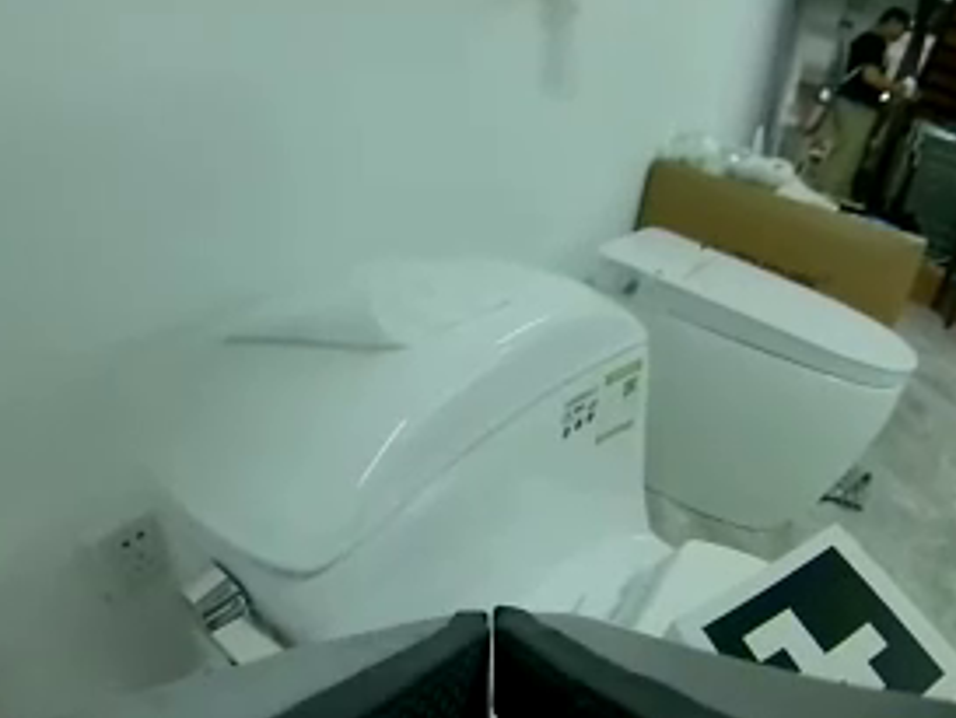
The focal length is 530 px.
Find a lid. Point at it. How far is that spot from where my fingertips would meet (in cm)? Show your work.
Where the fingertips would meet: at (508, 597), depth ≈ 11.0 cm
Lid: at (341, 397), depth ≈ 25.4 cm
Ahead = object depth - fingertip depth = 25.4 - 11.0 = 14.4 cm
Right of the fingertips ≈ -7.2 cm
Down from the fingertips ≈ -3.2 cm
Total distance = sqrt(ahead^2 + right^2 + down^2) = sqrt(14.4^2 + (-7.2)^2 + (-3.2)^2) = 16.4 cm
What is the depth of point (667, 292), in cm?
99.4
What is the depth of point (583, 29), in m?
0.86
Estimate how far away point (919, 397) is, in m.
1.81
